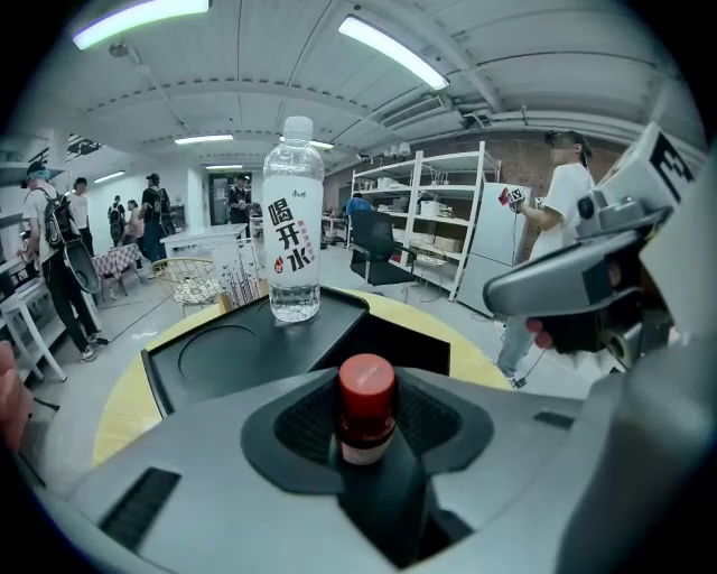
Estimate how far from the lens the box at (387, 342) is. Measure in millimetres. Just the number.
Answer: 220
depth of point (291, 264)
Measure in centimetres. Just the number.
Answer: 16.3
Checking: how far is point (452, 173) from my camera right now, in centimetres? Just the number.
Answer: 235.0
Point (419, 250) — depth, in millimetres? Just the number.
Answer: 2650
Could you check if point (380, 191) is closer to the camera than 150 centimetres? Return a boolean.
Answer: false
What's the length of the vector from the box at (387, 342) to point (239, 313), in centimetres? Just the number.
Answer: 19.6
